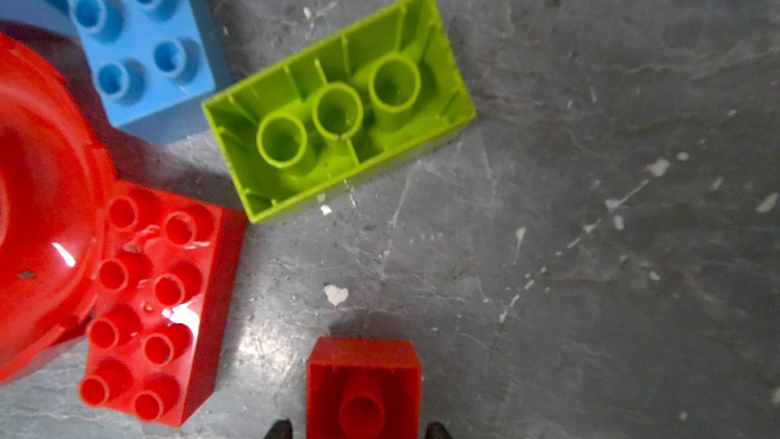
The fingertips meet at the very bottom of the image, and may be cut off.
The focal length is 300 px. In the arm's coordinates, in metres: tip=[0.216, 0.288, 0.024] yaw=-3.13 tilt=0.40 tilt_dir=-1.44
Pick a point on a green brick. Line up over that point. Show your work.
Green brick: pixel (358, 104)
Where the gripper would land: (357, 435)
Gap right in the image ≈ 0.000 m
Gap up in the image ≈ 0.090 m
Image right, in the arm's axes = (cos(yaw), sin(yaw)) = (cos(-3.13), sin(-3.13)) = (-1.000, -0.012)
Image up, in the arm's axes = (-sin(yaw), cos(yaw)) = (0.012, -1.000)
Move = gap right * image right + gap up * image up = 0.000 * (-1.000, -0.012) + 0.090 * (0.012, -1.000) = (0.001, -0.090) m
New position = tip + move = (0.216, 0.288) + (0.001, -0.090) = (0.217, 0.198) m
Distance to move = sqrt(0.001^2 + (-0.090)^2) = 0.090 m
Already lined up (within 0.02 m)? 0.090 >= 0.02, so no
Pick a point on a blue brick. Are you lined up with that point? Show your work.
Blue brick: pixel (151, 44)
Where the gripper would land: (357, 435)
Gap right in the image ≈ -0.055 m
Gap up in the image ≈ 0.106 m
Image right, in the arm's axes = (cos(yaw), sin(yaw)) = (cos(-3.13), sin(-3.13)) = (-1.000, -0.012)
Image up, in the arm's axes = (-sin(yaw), cos(yaw)) = (0.012, -1.000)
Move = gap right * image right + gap up * image up = -0.055 * (-1.000, -0.012) + 0.106 * (0.012, -1.000) = (0.056, -0.105) m
New position = tip + move = (0.216, 0.288) + (0.056, -0.105) = (0.272, 0.183) m
Distance to move = sqrt(0.056^2 + (-0.105)^2) = 0.119 m
Lined up (within 0.02 m)? 0.119 >= 0.02, so no
